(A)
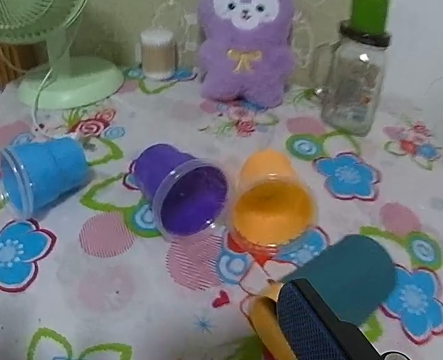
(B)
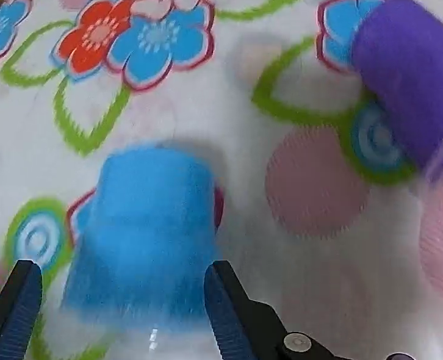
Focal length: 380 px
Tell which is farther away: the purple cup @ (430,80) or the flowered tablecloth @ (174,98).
The flowered tablecloth.
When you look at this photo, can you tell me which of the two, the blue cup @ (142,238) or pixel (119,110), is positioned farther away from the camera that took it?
Pixel (119,110).
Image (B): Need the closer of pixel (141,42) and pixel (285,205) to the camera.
Pixel (285,205).
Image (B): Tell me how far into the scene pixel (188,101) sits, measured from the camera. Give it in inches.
Around 8.4 in.
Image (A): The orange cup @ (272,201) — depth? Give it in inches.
Around 13.3 in.
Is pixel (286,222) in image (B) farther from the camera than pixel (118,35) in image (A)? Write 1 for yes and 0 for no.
0
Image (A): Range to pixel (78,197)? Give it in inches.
Around 14.2 in.
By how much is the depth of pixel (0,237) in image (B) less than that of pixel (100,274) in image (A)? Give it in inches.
3.3 in.
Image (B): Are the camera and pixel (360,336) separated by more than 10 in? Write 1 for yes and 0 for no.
0
